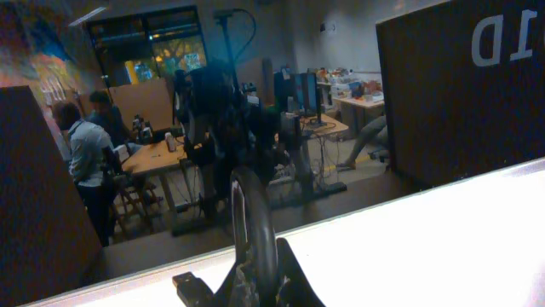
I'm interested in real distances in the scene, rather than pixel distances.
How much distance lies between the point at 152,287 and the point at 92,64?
17.829ft

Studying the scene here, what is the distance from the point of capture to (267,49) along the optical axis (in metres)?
4.874

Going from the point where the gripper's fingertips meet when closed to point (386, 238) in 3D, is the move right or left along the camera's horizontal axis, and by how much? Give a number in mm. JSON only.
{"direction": "right", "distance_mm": 210}

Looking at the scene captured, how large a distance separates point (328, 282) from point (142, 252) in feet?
3.438

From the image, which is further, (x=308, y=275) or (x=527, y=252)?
(x=527, y=252)

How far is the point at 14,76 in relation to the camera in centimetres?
331.0

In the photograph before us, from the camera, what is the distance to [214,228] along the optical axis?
1.346 meters

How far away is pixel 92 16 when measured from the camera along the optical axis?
4345 mm

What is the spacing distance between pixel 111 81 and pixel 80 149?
2827 millimetres

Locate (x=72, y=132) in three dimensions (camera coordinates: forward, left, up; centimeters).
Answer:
(220.1, 160.9, 17.2)

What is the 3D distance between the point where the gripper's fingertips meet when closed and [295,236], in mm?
426

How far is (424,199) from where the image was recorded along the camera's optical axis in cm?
54.1

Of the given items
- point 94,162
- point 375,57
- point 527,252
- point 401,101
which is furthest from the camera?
point 375,57

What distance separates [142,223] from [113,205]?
328 mm

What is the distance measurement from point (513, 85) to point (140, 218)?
3029 millimetres

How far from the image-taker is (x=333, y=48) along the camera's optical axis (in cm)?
512.6

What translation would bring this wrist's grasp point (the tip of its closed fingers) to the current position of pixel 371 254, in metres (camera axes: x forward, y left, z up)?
(0.418, -0.185, -0.153)

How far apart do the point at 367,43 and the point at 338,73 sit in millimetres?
806

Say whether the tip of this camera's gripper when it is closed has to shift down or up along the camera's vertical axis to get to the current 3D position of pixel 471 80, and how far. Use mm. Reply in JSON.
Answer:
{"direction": "up", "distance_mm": 279}

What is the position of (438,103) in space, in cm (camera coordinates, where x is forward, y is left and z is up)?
(110.2, -66.3, 20.2)

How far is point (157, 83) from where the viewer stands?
3.635 metres

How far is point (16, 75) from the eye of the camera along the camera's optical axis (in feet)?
10.948

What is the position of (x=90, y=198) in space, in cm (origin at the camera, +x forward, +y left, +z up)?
(222.1, 147.7, -35.8)

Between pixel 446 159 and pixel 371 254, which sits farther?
pixel 446 159

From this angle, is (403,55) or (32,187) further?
(403,55)

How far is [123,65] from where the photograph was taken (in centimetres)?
447.4

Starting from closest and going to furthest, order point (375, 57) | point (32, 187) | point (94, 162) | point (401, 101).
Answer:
point (32, 187)
point (401, 101)
point (94, 162)
point (375, 57)
